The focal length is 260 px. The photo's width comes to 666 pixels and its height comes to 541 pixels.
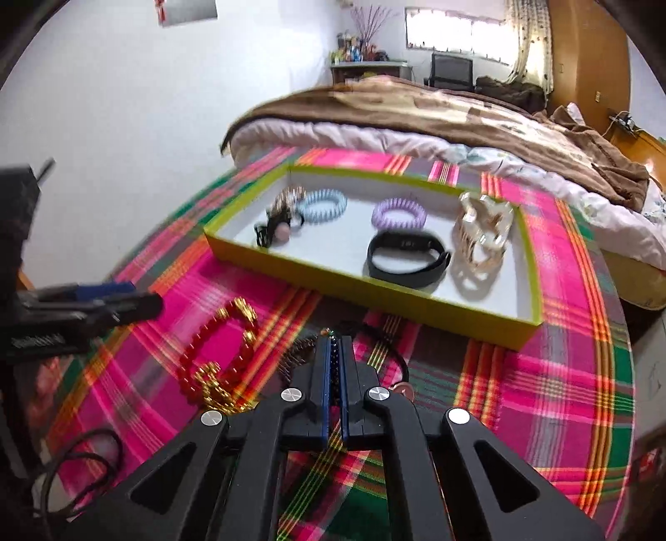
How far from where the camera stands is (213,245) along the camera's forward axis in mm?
221

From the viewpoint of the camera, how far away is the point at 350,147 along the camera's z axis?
2.054ft

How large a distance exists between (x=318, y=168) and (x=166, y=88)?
1334mm

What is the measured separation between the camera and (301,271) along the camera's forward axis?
7.20 inches

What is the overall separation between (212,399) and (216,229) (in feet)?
0.520

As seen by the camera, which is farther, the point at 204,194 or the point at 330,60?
the point at 330,60

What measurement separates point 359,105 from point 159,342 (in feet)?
3.153

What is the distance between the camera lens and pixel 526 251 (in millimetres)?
170

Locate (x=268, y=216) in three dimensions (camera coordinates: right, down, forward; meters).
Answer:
(-0.061, -0.061, 0.240)

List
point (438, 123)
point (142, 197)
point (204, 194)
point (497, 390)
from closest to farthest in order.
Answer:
1. point (497, 390)
2. point (204, 194)
3. point (438, 123)
4. point (142, 197)

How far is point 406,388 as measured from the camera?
0.425 ft

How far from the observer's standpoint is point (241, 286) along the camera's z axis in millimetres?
208

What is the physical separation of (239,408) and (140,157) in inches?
54.52

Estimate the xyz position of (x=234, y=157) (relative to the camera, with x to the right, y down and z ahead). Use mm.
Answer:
(-354, -450, 823)

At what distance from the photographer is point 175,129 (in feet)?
3.373

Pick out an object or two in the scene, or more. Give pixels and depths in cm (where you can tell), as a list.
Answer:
- blue coil hair tie (324, 204)
- dark hair clip (272, 227): 23.1 cm
- dark bead bracelet (333, 366)
- purple coil tie (399, 213)
- black wristband (408, 258): 20.7 cm
- yellow-green tray (374, 299): 16.8 cm

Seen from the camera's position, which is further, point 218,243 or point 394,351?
point 218,243

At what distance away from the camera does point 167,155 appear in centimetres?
105.4
